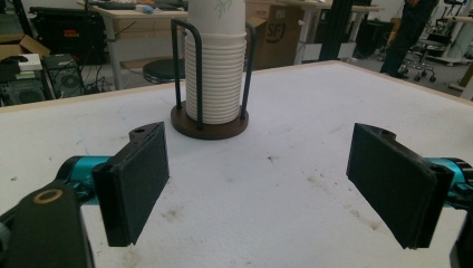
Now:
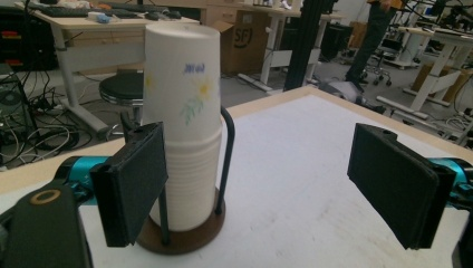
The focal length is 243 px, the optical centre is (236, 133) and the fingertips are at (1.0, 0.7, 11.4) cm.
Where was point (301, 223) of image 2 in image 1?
[314, 134]
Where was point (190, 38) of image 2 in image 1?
out of view
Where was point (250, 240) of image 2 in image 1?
[268, 138]
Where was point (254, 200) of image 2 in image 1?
[274, 118]
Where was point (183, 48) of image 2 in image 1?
out of view
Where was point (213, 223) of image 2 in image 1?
[238, 124]
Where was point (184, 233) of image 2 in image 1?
[214, 126]
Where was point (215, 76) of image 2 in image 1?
out of view
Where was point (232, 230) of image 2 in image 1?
[253, 132]
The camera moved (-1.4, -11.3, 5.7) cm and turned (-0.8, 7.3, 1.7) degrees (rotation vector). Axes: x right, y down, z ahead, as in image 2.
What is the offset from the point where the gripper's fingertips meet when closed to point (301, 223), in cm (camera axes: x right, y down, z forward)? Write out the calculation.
Match in image 1: (314, 134)
Lens distortion: small
Without the rotation = (314, 134) rotated by (0.8, -7.3, -1.7) degrees = (281, 129)
Shift in y = 129 − 223 = -94 px
Pixels from centre = 129 − 133 = -4 px
Depth = (focal length × move down − pixels from centre × move ahead) ÷ shift = (243 × (-11.3) − (-4) × 5.7) ÷ (-94) = (-2745.9 − (-22.8)) ÷ (-94) = -2723.1 ÷ (-94) = 29.0 cm
Right of the camera = (x − centre x) × depth ÷ focal length = (301 − 236) × 29.0 ÷ 243 = 7.8 cm
Down from the camera = (y − centre y) × depth ÷ focal length = (223 − 133) × 29.0 ÷ 243 = 10.7 cm
From the fingertips = (right, down, depth) − fingertips = (7.8, 10.7, 29.0) − (1.0, 0.7, 11.4) = (6.8, 10.0, 17.6) cm
Is that point where the fingertips would close? no
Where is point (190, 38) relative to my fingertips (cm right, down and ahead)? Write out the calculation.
Match in image 1: out of view, so can't triangulate
Estimated depth ≈ 15.7 cm
Right of the camera = (x − centre x) × depth ÷ focal length = (190 − 236) × 15.7 ÷ 243 = -3.0 cm
Down from the camera = (y − centre y) × depth ÷ focal length = (38 − 133) × 15.7 ÷ 243 = -6.1 cm
From the fingertips = (right, down, depth) − fingertips = (-3.0, -6.1, 15.7) − (1.0, 0.7, 11.4) = (-4.0, -6.8, 4.3) cm
Is that point where the fingertips would close? no
